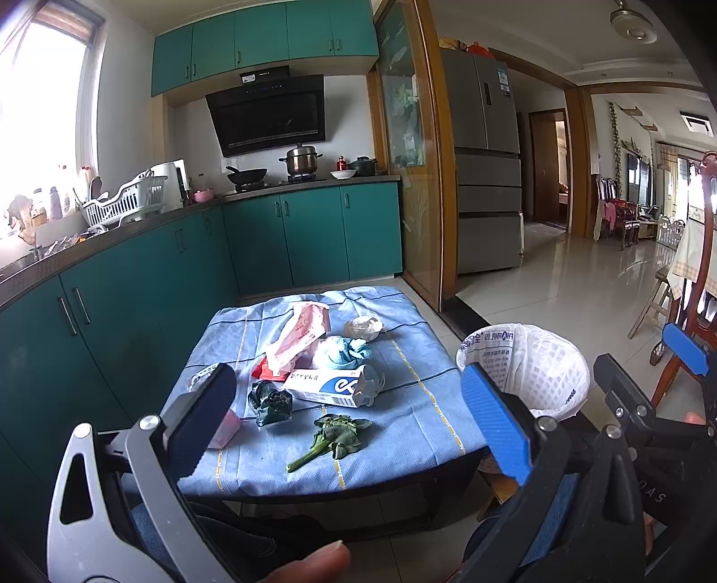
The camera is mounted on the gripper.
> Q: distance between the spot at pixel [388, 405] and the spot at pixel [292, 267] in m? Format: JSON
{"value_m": 1.662}
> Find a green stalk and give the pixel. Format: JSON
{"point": [331, 437]}
